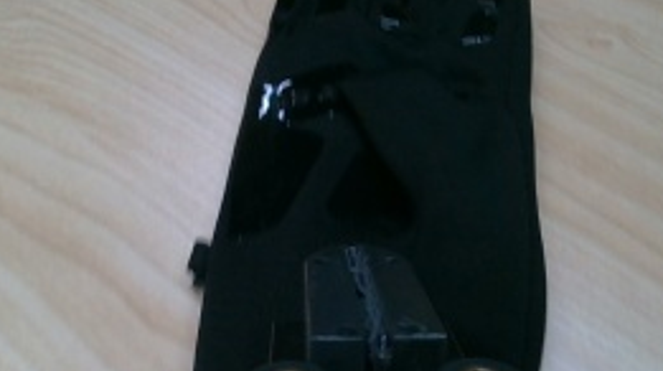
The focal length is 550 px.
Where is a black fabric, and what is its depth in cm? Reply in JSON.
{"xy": [384, 148], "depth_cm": 16.3}
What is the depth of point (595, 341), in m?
0.15
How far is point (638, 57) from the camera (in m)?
0.21
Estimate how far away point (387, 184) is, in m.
0.16
